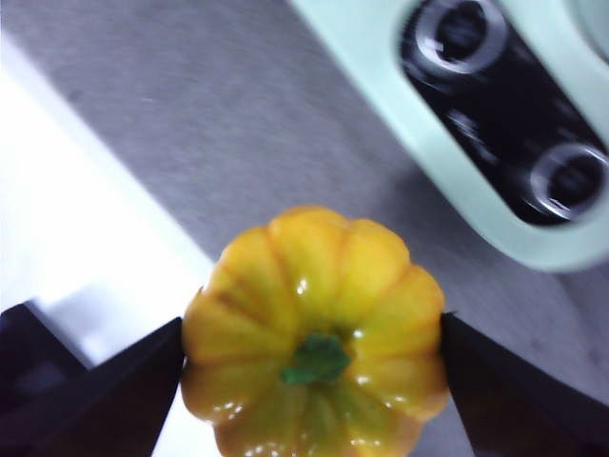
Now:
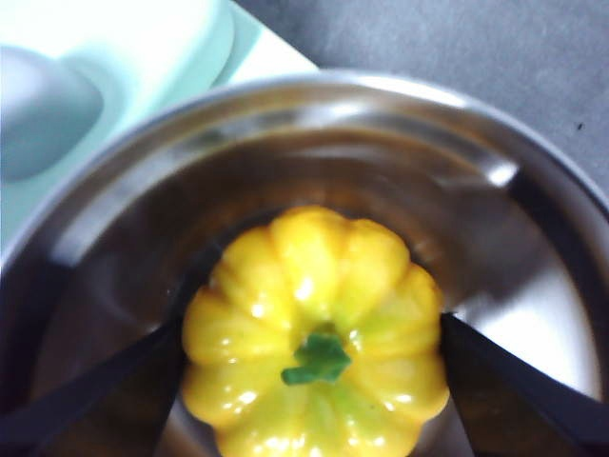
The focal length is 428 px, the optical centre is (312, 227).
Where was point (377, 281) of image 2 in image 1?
moved
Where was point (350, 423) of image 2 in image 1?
moved
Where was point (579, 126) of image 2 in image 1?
out of view
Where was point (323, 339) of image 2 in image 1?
moved
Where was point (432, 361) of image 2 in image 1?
moved
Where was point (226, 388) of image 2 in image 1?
moved
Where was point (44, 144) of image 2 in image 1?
out of view
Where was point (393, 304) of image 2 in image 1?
moved
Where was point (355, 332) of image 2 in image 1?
moved
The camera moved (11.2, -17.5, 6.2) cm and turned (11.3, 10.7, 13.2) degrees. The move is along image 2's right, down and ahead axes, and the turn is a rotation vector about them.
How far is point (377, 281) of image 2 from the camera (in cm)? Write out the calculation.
Match in image 1: it moved, so can't triangulate
Depth ~ 10.4 cm
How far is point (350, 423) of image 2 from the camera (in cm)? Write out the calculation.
Match in image 1: it moved, so can't triangulate
Depth ~ 9.5 cm
